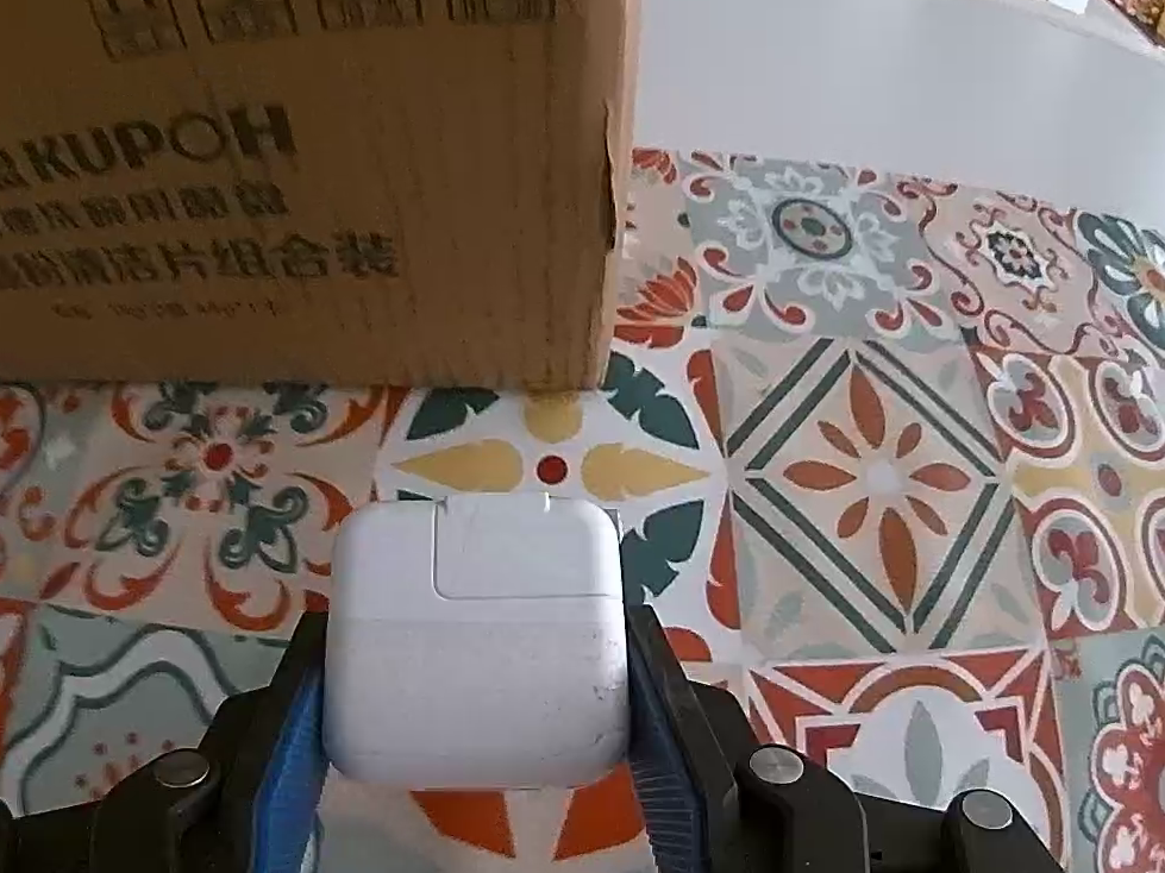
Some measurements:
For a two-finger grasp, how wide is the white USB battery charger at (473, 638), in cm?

4.4

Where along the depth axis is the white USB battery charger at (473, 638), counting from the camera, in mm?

103

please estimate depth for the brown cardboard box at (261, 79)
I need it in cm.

11.6

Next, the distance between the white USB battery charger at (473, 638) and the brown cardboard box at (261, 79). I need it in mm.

101

